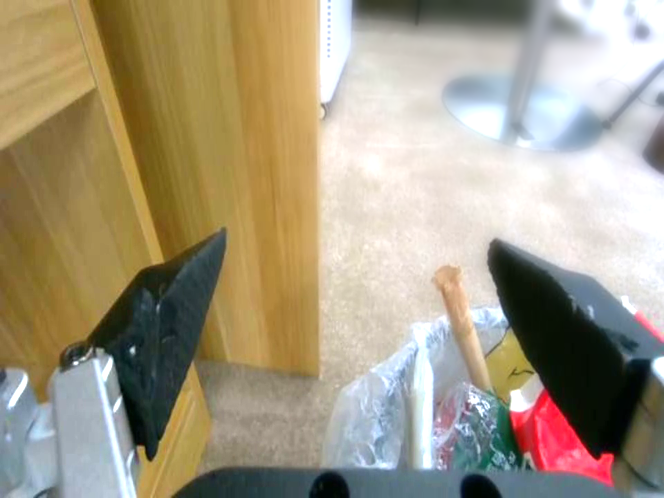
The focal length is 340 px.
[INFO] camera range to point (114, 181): 32.2 cm
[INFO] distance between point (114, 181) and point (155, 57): 10.9 cm
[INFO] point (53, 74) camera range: 21.1 cm
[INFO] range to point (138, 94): 37.1 cm
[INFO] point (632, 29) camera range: 196.7 cm
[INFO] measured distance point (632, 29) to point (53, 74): 280.0 cm
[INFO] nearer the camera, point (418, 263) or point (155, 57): point (155, 57)
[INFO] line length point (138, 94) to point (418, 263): 62.9 cm
